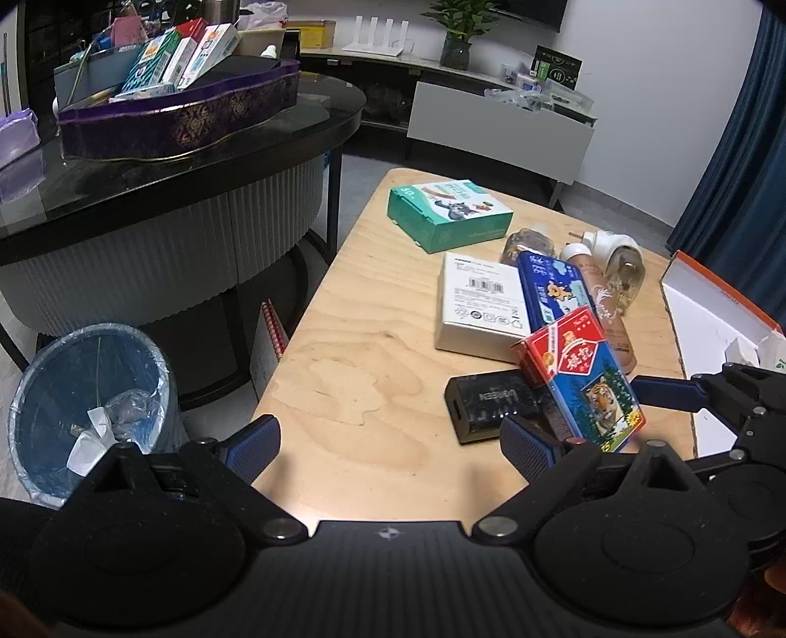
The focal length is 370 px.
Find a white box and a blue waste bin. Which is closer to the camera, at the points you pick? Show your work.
White box: at (481, 313), depth ≈ 22.2 cm
Blue waste bin: at (99, 362), depth ≈ 33.8 cm
Comparison: 22.2 < 33.8
Closer: white box
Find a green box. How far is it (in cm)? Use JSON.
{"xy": [446, 216], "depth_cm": 29.0}
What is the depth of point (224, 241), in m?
0.381
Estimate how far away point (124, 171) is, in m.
0.231
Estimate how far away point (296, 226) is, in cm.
49.7
